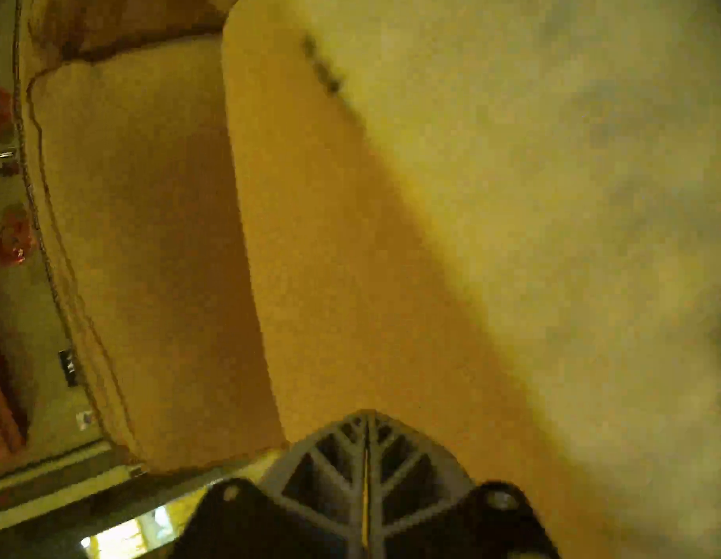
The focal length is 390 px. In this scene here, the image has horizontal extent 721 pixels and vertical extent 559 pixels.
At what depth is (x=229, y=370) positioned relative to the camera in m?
0.539

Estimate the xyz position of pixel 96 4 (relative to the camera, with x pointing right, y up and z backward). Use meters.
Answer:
(-0.353, 0.376, -0.442)

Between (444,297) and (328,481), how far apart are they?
6.18 inches

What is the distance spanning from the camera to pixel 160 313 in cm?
50.5

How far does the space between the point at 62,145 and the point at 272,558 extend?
58.4 centimetres

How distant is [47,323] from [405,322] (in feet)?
6.998

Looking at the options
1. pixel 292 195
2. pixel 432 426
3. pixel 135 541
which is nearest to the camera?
pixel 432 426

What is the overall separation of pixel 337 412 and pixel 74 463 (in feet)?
7.069

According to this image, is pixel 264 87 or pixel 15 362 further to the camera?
pixel 15 362

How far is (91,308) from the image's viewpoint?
506mm

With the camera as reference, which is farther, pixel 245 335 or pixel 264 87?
pixel 245 335

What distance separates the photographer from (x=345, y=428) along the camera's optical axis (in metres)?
0.108

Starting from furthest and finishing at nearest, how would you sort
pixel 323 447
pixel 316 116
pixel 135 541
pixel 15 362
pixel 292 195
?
pixel 135 541 → pixel 15 362 → pixel 292 195 → pixel 316 116 → pixel 323 447

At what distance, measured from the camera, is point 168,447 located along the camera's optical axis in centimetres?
56.3

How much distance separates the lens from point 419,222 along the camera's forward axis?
23.1 cm

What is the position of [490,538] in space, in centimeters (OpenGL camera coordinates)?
(2.3, -4.6, -6.1)

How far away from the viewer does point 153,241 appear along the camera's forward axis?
0.483 metres

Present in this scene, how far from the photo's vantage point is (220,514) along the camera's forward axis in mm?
71

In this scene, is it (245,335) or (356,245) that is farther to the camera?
(245,335)

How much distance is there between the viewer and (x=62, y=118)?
0.449 m

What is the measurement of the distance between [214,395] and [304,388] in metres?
0.209

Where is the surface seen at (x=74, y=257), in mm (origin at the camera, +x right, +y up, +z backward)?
(-388, 34, -487)

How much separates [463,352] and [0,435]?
208.3cm
